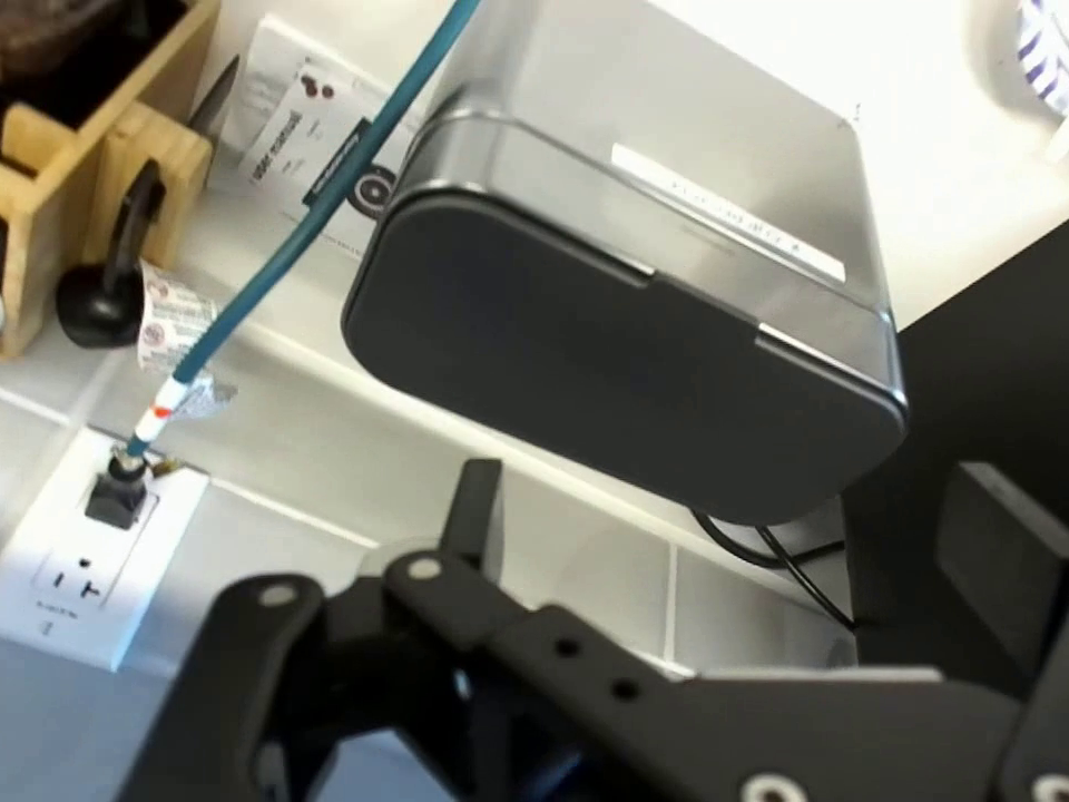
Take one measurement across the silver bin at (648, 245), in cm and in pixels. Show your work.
Real span ≈ 22.2 cm
Opposite edges: (409, 148), (899, 352)
Span in pixels = √((899 − 409)² + (352 − 148)²) = 531 px
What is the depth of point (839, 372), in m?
0.328
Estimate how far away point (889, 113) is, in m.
0.473
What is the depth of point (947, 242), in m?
0.530
